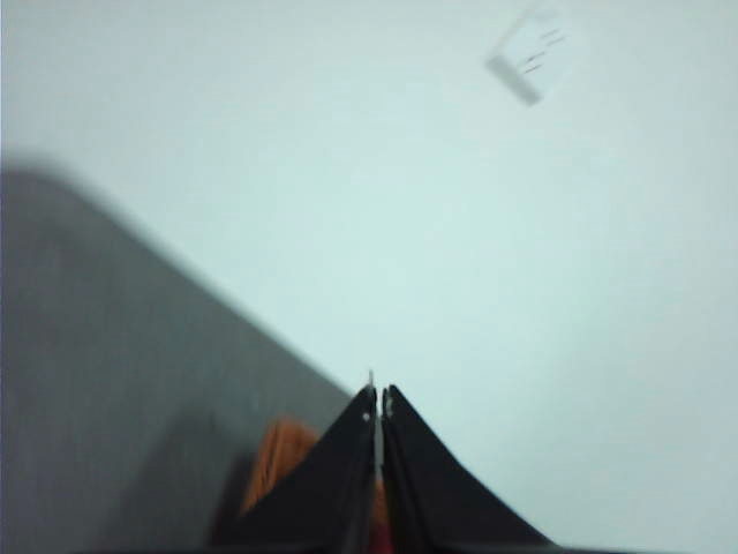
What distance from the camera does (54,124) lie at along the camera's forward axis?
69.4 cm

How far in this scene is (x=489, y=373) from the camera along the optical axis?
2.636ft

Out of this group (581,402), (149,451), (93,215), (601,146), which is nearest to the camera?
(149,451)

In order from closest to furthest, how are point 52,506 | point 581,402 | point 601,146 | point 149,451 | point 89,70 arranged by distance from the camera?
point 52,506
point 149,451
point 89,70
point 601,146
point 581,402

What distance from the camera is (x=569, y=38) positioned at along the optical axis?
731 mm

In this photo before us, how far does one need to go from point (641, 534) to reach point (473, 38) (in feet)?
2.703

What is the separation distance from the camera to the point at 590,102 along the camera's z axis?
742 millimetres

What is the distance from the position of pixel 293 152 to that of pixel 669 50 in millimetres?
542

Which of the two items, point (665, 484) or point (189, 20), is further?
point (665, 484)

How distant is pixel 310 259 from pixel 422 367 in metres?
0.235

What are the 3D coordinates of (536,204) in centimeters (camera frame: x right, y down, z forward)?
(22.4, -10.4, 76.7)

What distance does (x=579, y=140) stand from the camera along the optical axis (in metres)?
0.752

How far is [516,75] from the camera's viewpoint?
72.4cm

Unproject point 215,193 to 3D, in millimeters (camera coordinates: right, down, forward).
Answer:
(-233, -114, 724)

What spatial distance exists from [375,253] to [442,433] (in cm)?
30.2

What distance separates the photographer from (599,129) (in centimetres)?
75.0

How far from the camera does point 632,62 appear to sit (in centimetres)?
73.1

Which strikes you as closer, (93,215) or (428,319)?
(93,215)

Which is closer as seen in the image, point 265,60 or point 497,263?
point 265,60

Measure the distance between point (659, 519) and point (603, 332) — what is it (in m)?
0.342

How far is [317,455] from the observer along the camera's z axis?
0.092 meters

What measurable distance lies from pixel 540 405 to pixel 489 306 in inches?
7.15

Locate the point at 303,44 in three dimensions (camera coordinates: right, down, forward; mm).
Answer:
(-107, -309, 701)
